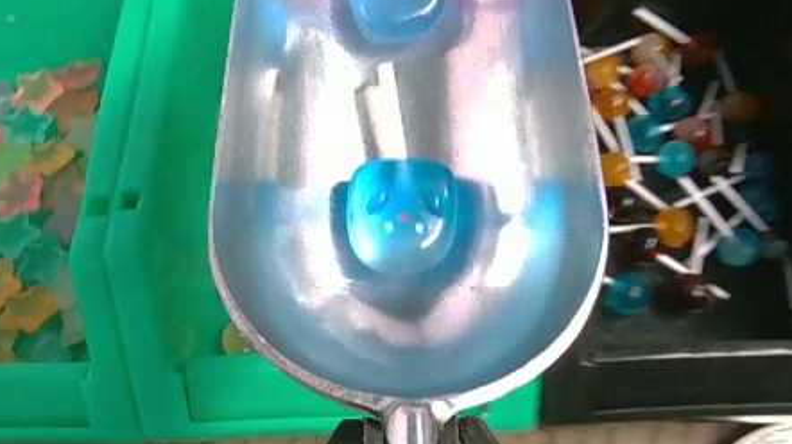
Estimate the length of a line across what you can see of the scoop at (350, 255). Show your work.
Physical size ≈ 5.5 cm
Opposite edges: (212, 255), (604, 255)
Size in the image = 604 − 212 = 392 px
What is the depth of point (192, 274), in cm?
23.0
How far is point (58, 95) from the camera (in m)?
0.305
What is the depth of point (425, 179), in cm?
12.0
